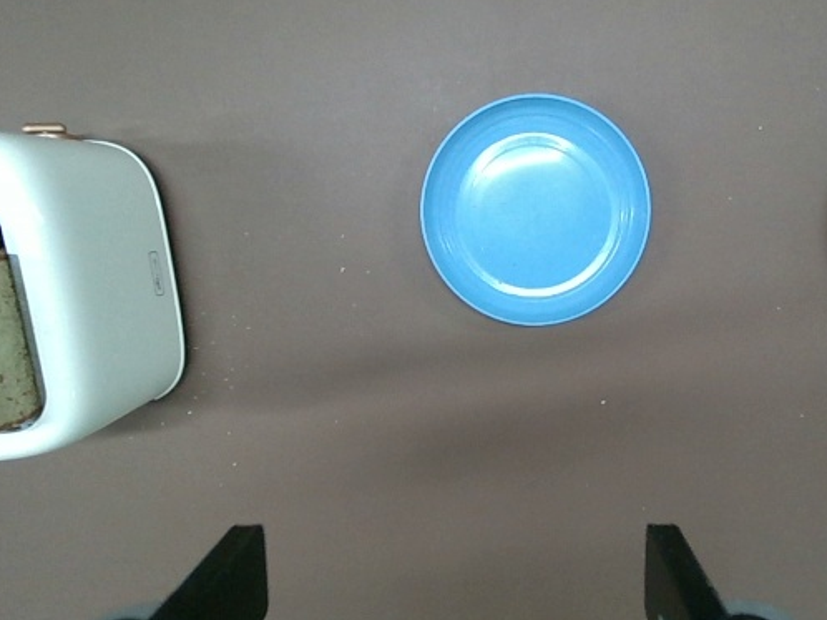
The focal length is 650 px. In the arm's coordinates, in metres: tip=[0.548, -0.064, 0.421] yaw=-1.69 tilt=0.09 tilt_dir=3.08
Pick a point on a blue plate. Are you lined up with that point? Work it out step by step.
Blue plate: at (535, 205)
Spot straight below the gripper: (484, 282)
Gap right in the picture ≈ 0.045 m
Gap up in the picture ≈ 0.068 m
Picture right, in the arm's axes = (cos(yaw), sin(yaw)) = (cos(-1.69), sin(-1.69)) = (-0.119, -0.993)
Picture up, in the arm's axes = (-sin(yaw), cos(yaw)) = (0.993, -0.119)
Move = gap right * picture right + gap up * picture up = 0.045 * (-0.119, -0.993) + 0.068 * (0.993, -0.119) = (0.062, -0.053) m
New position = tip + move = (0.548, -0.064) + (0.062, -0.053) = (0.610, -0.117) m
Distance to move = sqrt(0.062^2 + (-0.053)^2) = 0.082 m
Lined up (within 0.02 m)? 0.082 >= 0.02, so no
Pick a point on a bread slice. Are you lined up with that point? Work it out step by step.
Bread slice: at (0, 391)
Spot straight below the gripper: (484, 282)
Gap right in the picture ≈ -0.302 m
Gap up in the picture ≈ -0.035 m
Picture right, in the arm's axes = (cos(yaw), sin(yaw)) = (cos(-1.69), sin(-1.69)) = (-0.119, -0.993)
Picture up, in the arm's axes = (-sin(yaw), cos(yaw)) = (0.993, -0.119)
Move = gap right * picture right + gap up * picture up = -0.302 * (-0.119, -0.993) + (-0.035) * (0.993, -0.119) = (0.001, 0.304) m
New position = tip + move = (0.548, -0.064) + (0.001, 0.304) = (0.549, 0.240) m
Distance to move = sqrt(0.001^2 + 0.304^2) = 0.304 m
Lined up (within 0.02 m)? 0.304 >= 0.02, so no
